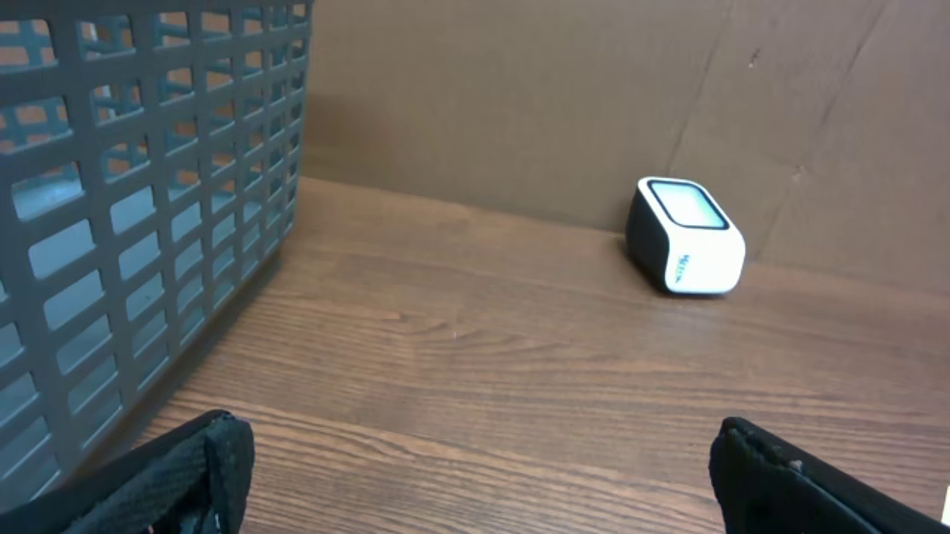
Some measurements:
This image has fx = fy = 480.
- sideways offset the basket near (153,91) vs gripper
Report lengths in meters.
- To line the gripper up with the basket near (153,91), it needs to move 0.136 meters to the left.
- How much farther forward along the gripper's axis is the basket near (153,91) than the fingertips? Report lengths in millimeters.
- Projected onto the approach axis, the distance from the fingertips to the basket near (153,91) comes to 142 millimeters.
